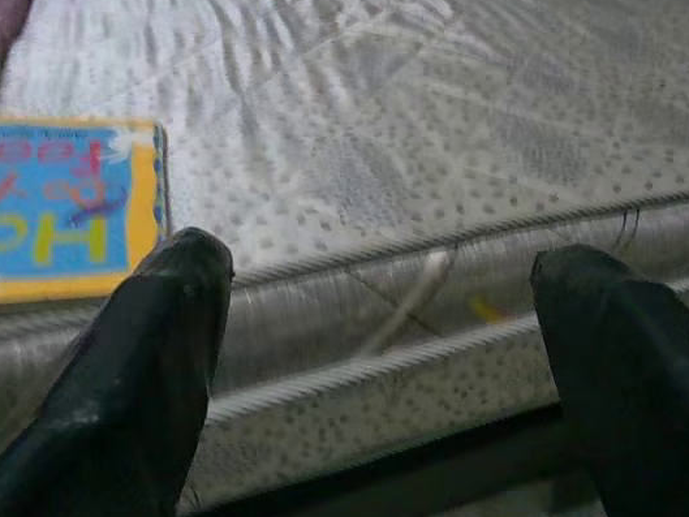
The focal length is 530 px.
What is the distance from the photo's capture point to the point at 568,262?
0.303 ft

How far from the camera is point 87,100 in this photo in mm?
439

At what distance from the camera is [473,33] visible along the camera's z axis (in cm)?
58.9

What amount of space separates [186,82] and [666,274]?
0.428m

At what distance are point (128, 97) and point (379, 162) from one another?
0.229 m

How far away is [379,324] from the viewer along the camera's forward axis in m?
0.334

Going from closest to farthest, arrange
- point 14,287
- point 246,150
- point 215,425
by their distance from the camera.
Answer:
point 14,287 < point 215,425 < point 246,150

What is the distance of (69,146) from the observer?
1.215 ft

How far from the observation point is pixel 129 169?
14.24 inches

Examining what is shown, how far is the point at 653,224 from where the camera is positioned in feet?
1.252

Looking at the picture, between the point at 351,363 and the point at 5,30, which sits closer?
the point at 351,363

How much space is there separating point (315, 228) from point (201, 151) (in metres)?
0.122

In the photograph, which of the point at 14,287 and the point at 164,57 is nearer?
the point at 14,287

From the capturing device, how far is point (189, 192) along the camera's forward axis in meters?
0.362

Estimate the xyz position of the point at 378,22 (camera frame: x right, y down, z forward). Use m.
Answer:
(0.039, -0.272, 0.597)

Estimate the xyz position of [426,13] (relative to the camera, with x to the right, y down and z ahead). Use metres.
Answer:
(0.099, -0.295, 0.624)

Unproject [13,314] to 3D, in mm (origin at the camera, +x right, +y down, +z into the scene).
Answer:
(-168, 28, 267)

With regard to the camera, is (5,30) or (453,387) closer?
(453,387)

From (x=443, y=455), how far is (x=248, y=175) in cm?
30.5

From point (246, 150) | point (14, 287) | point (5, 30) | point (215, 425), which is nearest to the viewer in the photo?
point (14, 287)

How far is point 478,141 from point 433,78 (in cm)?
11.0

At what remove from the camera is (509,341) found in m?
0.382

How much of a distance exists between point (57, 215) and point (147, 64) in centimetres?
23.9
